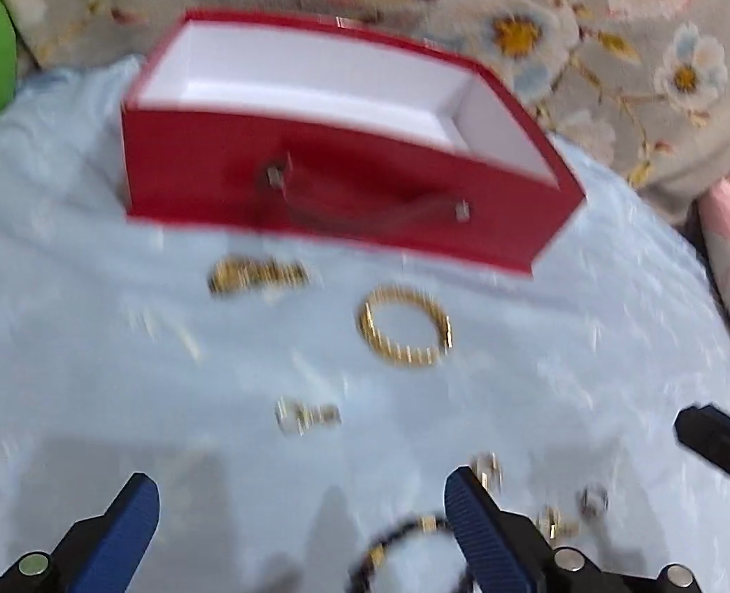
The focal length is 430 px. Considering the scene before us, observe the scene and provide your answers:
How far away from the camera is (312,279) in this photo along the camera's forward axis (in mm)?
270

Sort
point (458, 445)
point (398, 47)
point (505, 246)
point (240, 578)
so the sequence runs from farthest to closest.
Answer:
point (398, 47) > point (505, 246) > point (458, 445) > point (240, 578)

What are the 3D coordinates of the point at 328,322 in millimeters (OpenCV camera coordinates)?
(-21, 15, 249)

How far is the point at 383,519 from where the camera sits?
0.176 meters

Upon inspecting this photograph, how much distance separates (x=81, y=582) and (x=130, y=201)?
27.1 cm

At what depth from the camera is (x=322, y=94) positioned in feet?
1.481

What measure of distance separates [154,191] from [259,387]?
14.9 centimetres

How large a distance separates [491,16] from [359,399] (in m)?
0.485

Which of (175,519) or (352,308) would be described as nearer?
(175,519)

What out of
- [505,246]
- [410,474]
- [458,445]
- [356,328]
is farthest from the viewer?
[505,246]

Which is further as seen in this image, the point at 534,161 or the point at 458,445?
the point at 534,161

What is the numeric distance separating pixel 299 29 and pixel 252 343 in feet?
1.153

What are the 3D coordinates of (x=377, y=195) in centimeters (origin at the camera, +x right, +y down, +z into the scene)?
(1.0, -6.7, 27.9)

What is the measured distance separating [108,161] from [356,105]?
0.902ft

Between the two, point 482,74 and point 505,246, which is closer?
point 505,246

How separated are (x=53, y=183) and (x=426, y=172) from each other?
271 millimetres

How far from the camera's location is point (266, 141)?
0.237 m

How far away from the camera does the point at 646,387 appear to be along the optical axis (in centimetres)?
32.3

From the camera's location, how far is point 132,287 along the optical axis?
0.716 ft

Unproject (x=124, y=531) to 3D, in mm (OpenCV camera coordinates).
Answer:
(-53, 52, 74)

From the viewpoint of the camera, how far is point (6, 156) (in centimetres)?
26.2

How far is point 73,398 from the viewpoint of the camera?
0.537 feet

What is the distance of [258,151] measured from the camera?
0.241 metres
